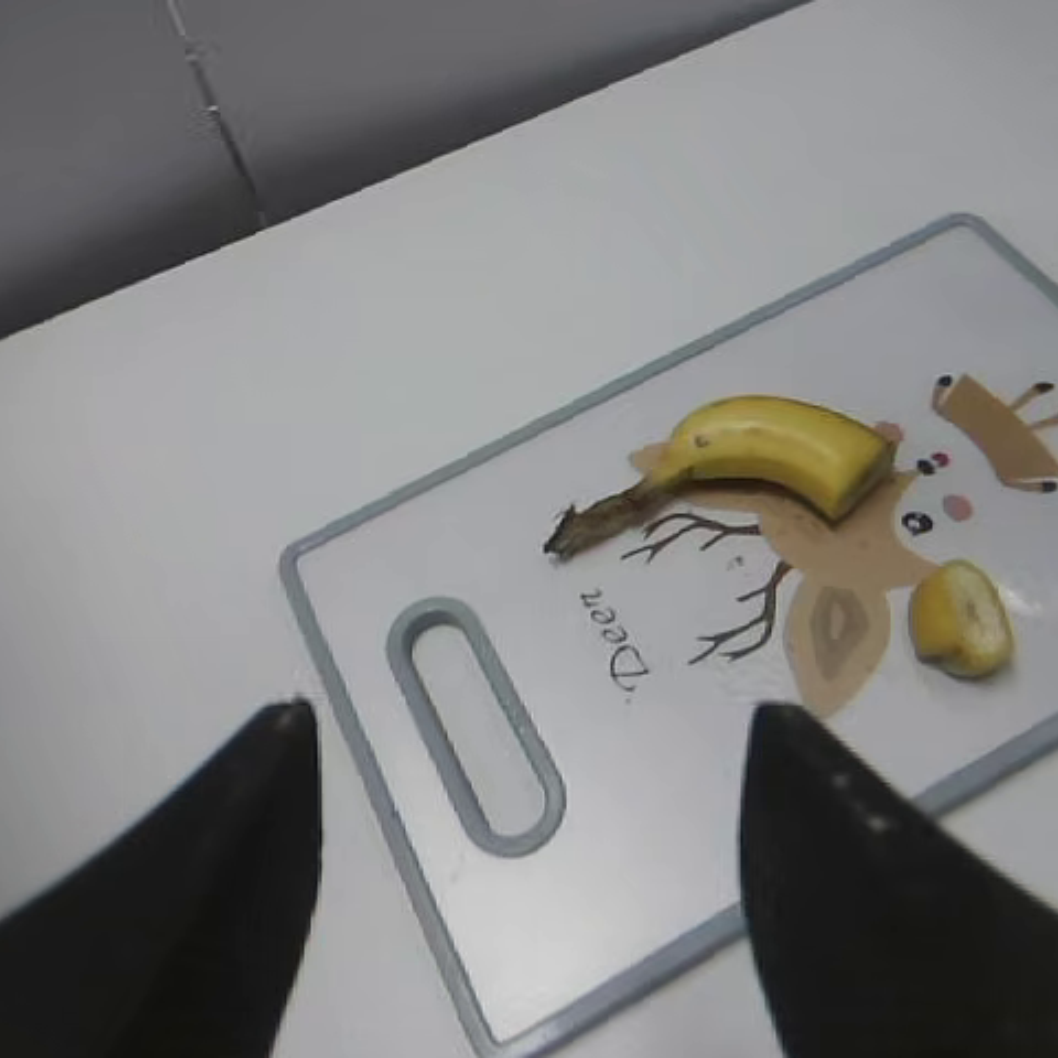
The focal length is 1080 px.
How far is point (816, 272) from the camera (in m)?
0.519
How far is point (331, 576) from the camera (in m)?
0.468
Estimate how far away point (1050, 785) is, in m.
0.380
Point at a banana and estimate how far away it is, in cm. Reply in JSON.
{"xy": [959, 629], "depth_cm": 38.9}
